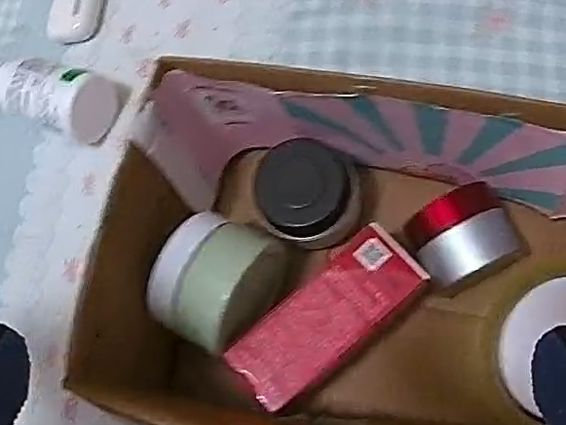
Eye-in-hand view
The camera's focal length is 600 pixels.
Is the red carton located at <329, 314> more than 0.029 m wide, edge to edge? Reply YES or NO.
YES

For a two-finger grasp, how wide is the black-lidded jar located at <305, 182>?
Close to 6.0 cm.

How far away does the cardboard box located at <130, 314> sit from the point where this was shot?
Approximately 28.8 cm.

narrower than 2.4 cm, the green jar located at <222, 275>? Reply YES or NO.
NO

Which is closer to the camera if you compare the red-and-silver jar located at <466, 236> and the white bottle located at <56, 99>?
The red-and-silver jar is closest.

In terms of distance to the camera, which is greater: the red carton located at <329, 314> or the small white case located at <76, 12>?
The small white case is deeper.

